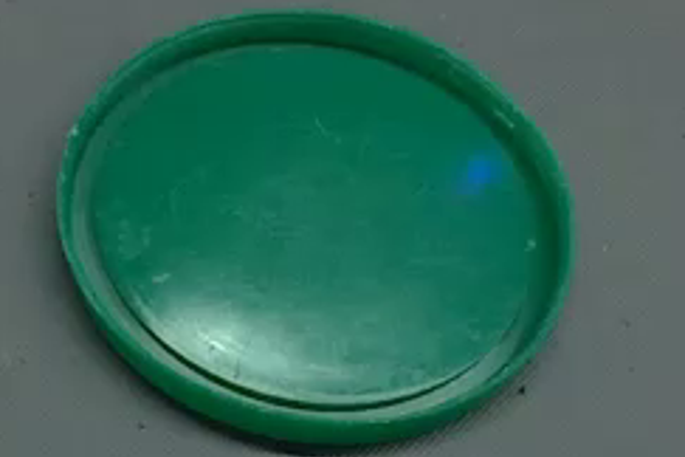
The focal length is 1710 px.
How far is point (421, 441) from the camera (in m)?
0.266
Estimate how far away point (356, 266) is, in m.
0.281
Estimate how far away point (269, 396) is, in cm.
26.5
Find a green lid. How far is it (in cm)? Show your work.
Location: (319, 224)
Opposite edges: (62, 164), (565, 290)
Size in pixels = sqrt((565 - 62)^2 + (290 - 164)^2) = 519 px
Actual size ≈ 8.5 cm
Depth = focal length * actual size / size in pixels = 1710 * 8.5 / 519 = 28.0 cm
